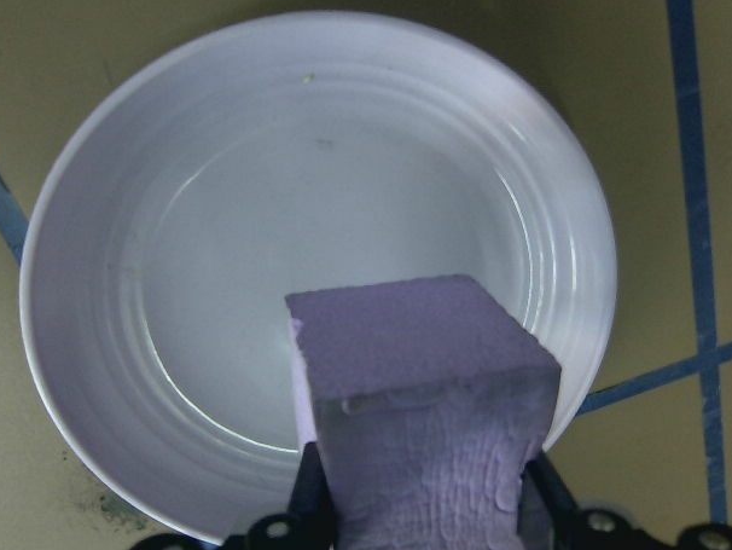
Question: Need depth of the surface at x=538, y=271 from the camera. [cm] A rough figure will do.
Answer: roughly 21 centimeters

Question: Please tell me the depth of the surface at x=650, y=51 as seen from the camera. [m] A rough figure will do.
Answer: roughly 0.20 meters

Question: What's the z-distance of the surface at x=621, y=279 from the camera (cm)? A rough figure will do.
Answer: roughly 23 centimeters

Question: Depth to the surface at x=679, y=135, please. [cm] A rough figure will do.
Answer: roughly 21 centimeters

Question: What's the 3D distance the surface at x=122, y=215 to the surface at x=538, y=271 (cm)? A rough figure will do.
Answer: roughly 15 centimeters

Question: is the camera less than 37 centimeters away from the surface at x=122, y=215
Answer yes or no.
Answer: yes

